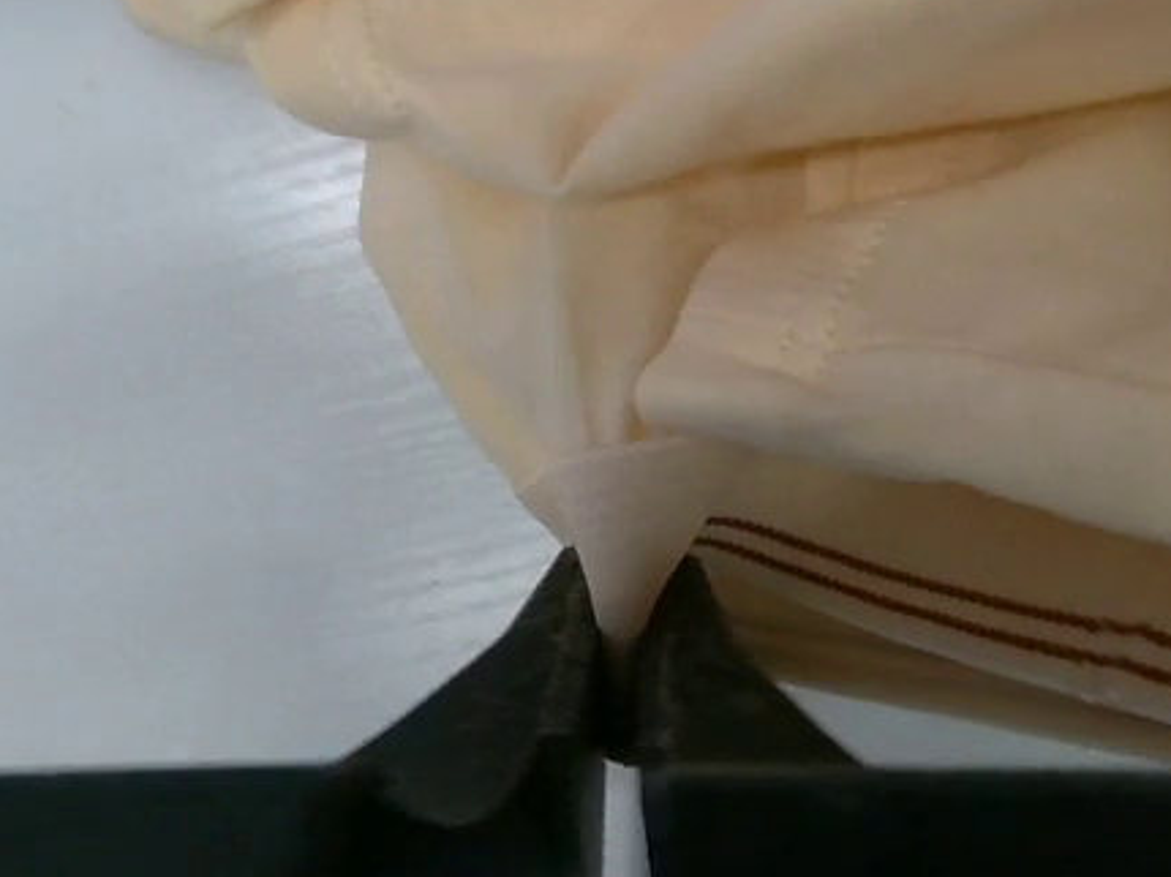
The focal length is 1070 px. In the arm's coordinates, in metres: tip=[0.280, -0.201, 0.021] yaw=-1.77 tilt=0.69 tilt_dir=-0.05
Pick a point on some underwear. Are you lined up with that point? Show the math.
Underwear: pixel (968, 197)
Going straight down, the gripper lands at: (644, 551)
Error right in the image ≈ 0.042 m
Error up in the image ≈ 0.050 m
Image right, in the arm's axes = (cos(yaw), sin(yaw)) = (cos(-1.77), sin(-1.77)) = (-0.198, -0.980)
Image up, in the arm's axes = (-sin(yaw), cos(yaw)) = (0.980, -0.198)
Move = error right · image right + error up · image up = 0.042 · (-0.198, -0.980) + 0.050 · (0.980, -0.198) = (0.041, -0.051) m
Goal = tip + move = (0.280, -0.201) + (0.041, -0.051) = (0.321, -0.252) m
Distance to move = √(0.041² + (-0.051)²) = 0.065 m
Lined up (within 0.02 m)? 0.065 ≥ 0.02, so no
